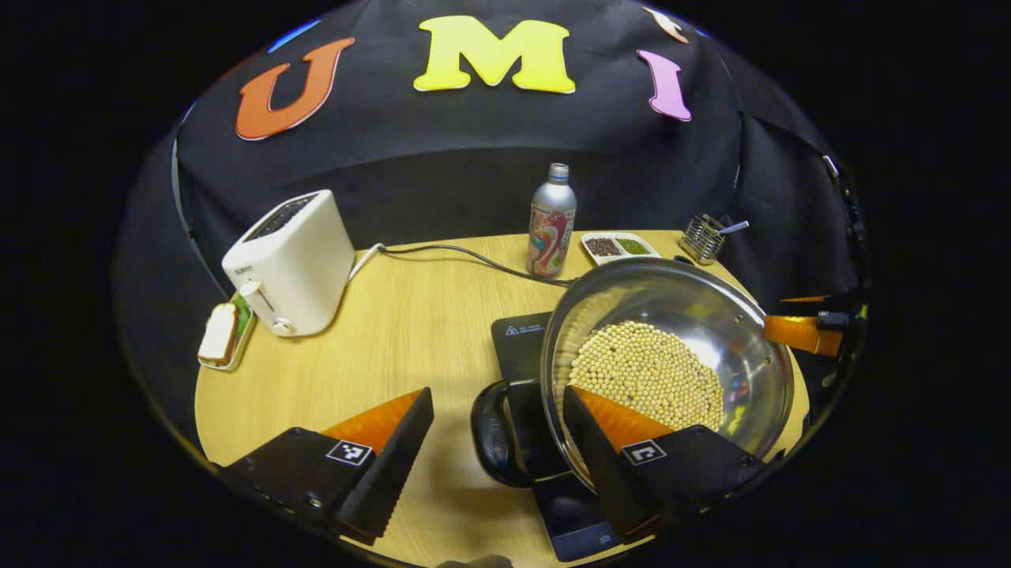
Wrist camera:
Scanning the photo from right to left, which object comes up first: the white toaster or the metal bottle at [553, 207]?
The metal bottle.

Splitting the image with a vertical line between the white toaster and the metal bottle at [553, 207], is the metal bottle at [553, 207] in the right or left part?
Right.

